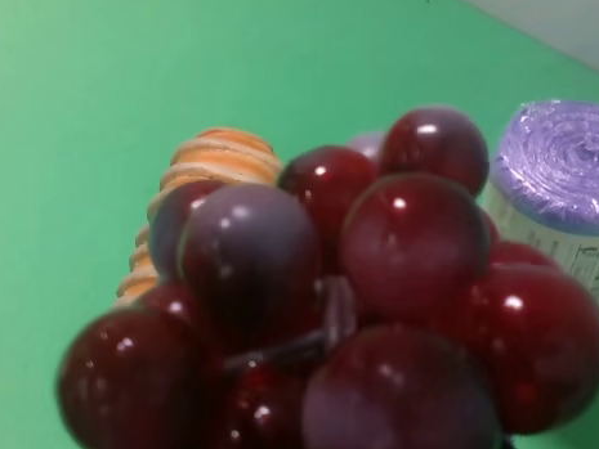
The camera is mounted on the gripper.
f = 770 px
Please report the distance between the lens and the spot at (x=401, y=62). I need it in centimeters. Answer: roughly 50.4 cm
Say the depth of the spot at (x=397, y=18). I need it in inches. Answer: roughly 21.2 in
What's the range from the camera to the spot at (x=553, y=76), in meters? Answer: roughly 0.493 m
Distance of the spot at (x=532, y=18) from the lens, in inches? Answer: roughly 20.2 in
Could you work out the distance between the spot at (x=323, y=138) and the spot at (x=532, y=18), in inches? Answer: roughly 6.8 in
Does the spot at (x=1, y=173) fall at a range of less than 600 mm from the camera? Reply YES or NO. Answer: YES
